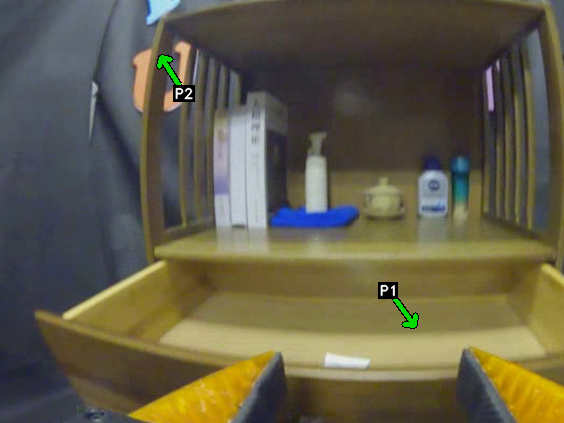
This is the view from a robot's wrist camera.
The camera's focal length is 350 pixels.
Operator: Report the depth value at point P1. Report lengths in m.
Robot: Its depth is about 0.404 metres.
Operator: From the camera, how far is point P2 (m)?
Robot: 0.441 metres, roughly.
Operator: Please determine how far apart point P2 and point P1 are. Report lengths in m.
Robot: About 0.557 metres apart.
